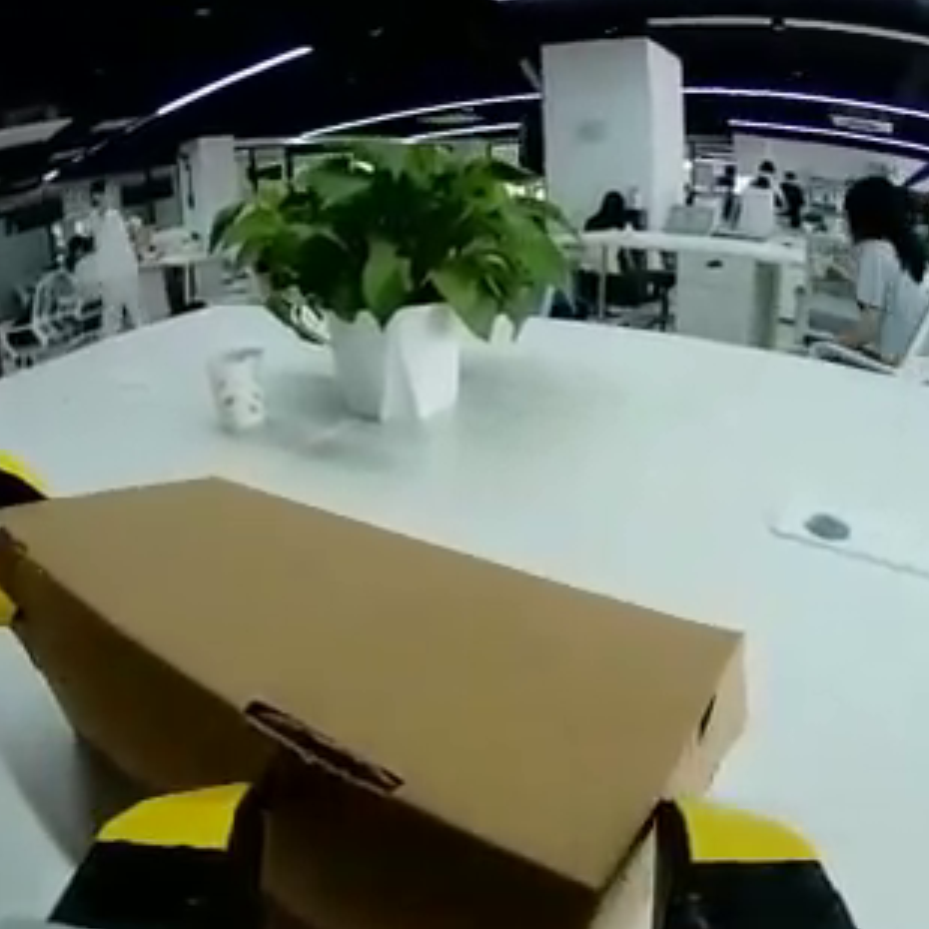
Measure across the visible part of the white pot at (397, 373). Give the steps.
Real size ≈ 13.3 cm
Opposite edges: (336, 373), (455, 358)
Size in pixels = √((455 − 336)² + (373 − 358)²) = 120 px
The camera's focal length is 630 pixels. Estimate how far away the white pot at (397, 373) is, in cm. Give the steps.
Depth = focal length × real size / size in pixels = 630 × 13.3 / 120 = 69.8 cm
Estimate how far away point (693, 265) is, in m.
2.908
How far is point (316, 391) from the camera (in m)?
0.818
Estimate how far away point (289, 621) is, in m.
0.158
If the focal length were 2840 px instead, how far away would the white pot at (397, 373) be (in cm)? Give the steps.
Depth = focal length × real size / size in pixels = 2840 × 13.3 / 120 = 314.8 cm
